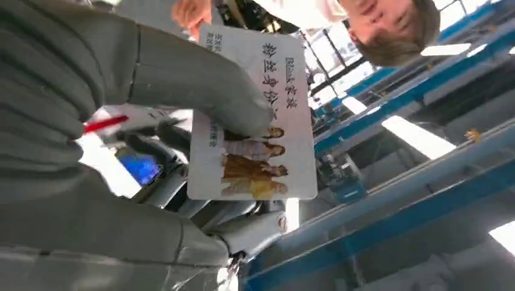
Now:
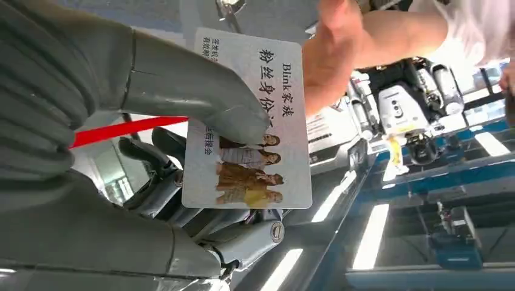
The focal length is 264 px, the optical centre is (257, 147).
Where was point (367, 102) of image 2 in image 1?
hidden
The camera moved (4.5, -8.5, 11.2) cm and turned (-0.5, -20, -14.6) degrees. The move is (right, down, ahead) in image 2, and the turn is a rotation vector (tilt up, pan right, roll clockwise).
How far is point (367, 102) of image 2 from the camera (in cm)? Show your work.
In image 1: hidden, so can't triangulate
Depth ≈ 216.9 cm
